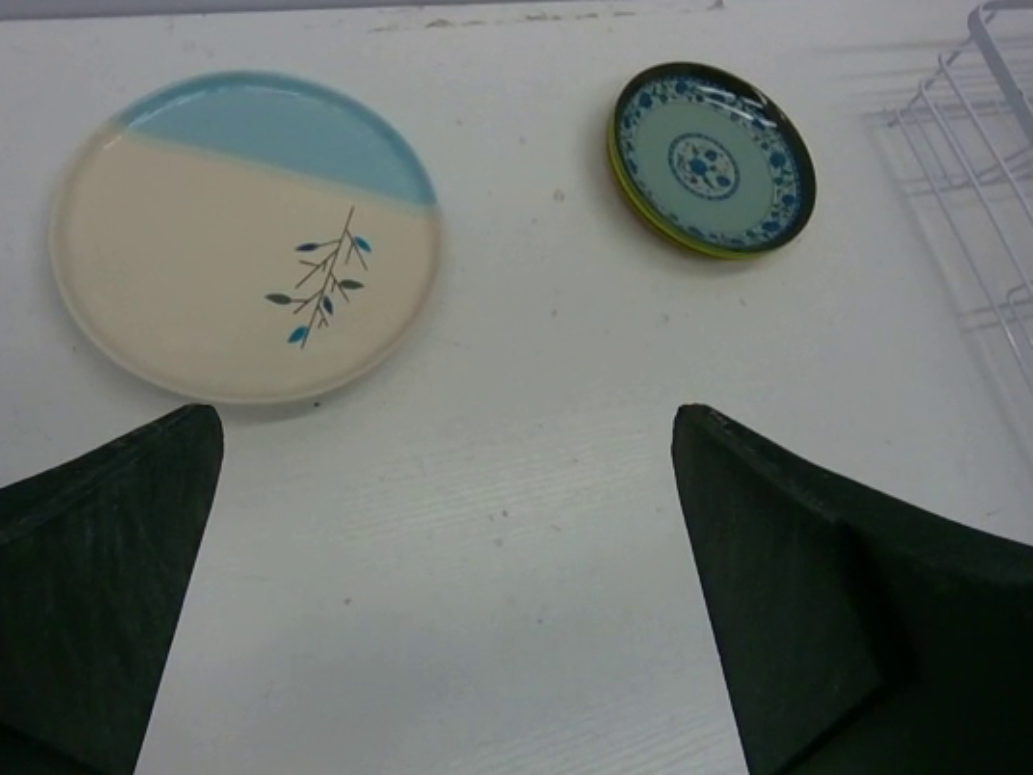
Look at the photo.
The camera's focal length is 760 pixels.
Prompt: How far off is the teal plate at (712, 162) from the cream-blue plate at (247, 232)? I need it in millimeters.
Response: around 307 millimeters

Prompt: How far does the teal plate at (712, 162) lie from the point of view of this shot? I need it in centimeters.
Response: around 50.9 centimeters

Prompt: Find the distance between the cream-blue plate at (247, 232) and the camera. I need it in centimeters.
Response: around 43.1 centimeters

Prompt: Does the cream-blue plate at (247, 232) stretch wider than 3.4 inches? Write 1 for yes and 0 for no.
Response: 1

